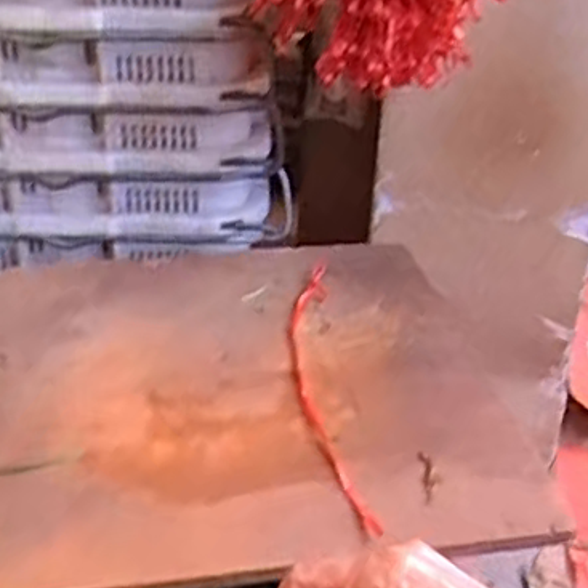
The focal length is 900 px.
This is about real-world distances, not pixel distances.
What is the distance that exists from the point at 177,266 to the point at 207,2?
1.070 feet

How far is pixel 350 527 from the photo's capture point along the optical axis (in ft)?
2.020

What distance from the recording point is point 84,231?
1149 millimetres

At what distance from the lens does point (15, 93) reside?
1.067 meters

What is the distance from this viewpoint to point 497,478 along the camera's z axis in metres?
0.662

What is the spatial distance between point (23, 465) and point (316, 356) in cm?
27.0

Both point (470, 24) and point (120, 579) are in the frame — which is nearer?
point (120, 579)

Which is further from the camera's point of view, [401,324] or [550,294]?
[550,294]

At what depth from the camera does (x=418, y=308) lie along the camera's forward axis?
910 mm

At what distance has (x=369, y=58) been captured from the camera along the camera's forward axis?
93.9 centimetres

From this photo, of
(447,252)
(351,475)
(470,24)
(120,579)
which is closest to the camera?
(120,579)

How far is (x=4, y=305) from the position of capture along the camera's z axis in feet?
2.816

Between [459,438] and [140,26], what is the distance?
639 millimetres

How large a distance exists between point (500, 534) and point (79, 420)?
33.9 centimetres

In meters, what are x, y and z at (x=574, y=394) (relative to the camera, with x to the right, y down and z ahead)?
(0.438, 0.158, 1.407)

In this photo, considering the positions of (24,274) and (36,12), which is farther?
(36,12)

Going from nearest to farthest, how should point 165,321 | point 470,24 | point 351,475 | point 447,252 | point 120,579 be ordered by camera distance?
point 120,579
point 351,475
point 165,321
point 470,24
point 447,252

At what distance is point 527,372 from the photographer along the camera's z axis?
123.1 cm

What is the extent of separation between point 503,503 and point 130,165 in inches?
26.39

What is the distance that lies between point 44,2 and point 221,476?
0.640 m

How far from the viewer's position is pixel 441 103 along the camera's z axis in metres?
1.060

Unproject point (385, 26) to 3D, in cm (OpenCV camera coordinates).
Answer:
(9.5, -27.9, 93.4)

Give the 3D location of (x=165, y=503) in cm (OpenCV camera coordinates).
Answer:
(-9.2, 15.0, 63.9)
